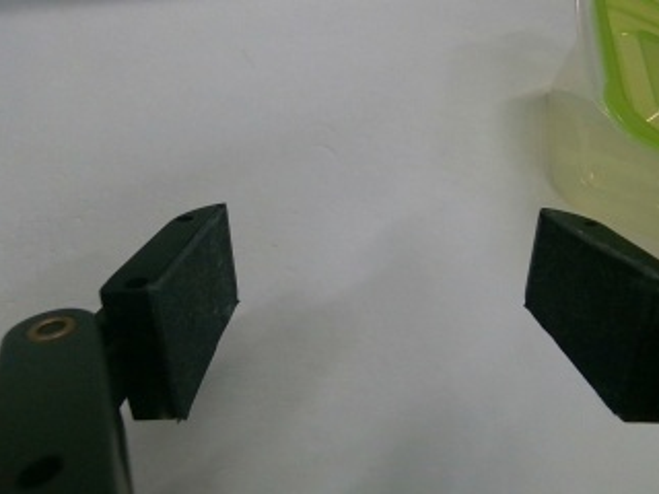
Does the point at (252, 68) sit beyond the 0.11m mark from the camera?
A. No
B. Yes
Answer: B. Yes
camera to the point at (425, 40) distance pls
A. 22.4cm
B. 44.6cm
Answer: A. 22.4cm
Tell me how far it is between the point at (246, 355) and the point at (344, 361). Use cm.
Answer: 2.8cm
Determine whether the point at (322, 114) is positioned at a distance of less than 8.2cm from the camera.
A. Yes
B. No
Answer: B. No
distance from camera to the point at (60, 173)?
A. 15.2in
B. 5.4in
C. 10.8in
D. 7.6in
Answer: B. 5.4in
